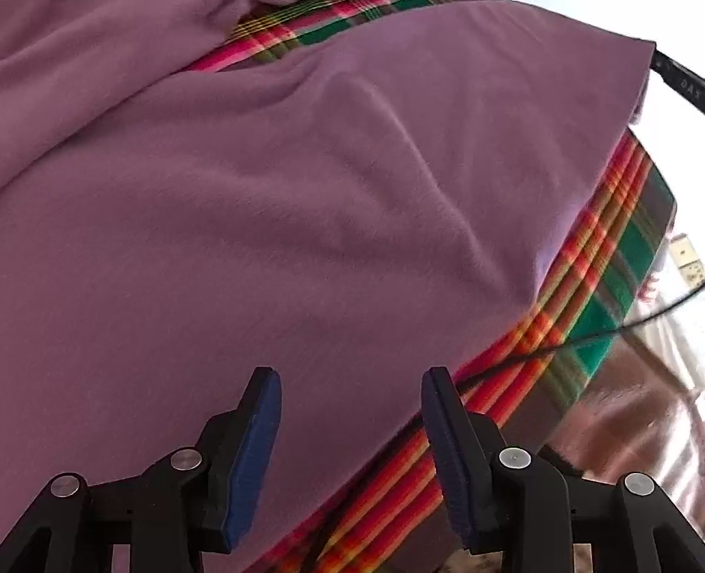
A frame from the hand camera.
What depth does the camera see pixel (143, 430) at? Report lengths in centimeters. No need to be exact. ~14 cm.
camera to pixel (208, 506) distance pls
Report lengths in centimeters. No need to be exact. ~7 cm.
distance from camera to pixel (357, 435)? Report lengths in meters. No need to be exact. ~0.16 m.
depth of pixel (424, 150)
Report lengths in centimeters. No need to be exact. ~20 cm.
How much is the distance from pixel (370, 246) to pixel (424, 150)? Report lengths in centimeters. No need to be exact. ~6 cm.
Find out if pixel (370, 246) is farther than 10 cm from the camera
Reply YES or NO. YES.
